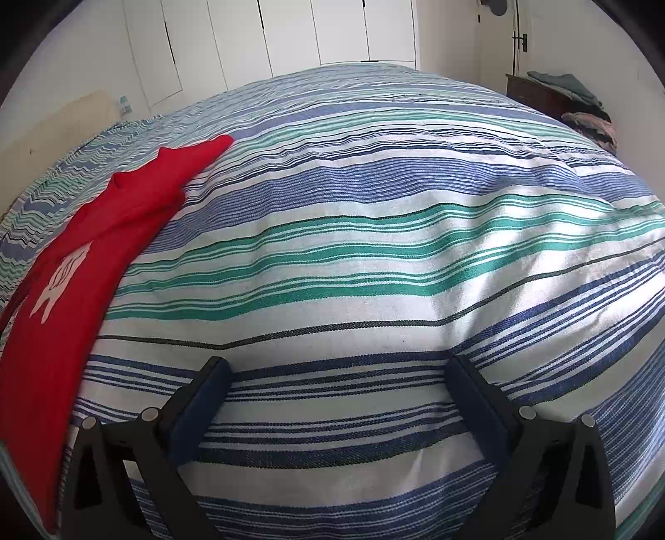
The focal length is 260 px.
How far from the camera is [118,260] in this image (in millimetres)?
146

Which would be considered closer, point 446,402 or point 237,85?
point 446,402

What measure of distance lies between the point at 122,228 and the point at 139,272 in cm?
9.7

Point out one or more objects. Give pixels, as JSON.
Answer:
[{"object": "dark dresser", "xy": [540, 96]}, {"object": "red sweater", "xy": [83, 270]}]

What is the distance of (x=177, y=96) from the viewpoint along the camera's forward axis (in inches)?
53.43

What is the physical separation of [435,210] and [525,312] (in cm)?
7.5

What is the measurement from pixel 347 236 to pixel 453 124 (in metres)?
0.215

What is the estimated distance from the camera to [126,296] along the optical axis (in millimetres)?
123

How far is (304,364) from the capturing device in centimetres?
9.2

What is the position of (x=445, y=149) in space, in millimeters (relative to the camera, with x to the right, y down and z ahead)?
(92, -113, 178)

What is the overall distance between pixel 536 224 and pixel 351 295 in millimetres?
120

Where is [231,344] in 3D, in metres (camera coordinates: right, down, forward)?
(-0.044, 0.025, 0.100)

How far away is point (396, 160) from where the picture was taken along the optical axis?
0.559 ft

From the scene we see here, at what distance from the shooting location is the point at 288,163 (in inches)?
7.46

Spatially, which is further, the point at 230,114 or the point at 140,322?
the point at 230,114

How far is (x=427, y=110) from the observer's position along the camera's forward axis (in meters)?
0.254

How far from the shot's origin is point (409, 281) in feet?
0.355

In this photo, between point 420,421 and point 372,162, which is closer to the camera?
point 420,421
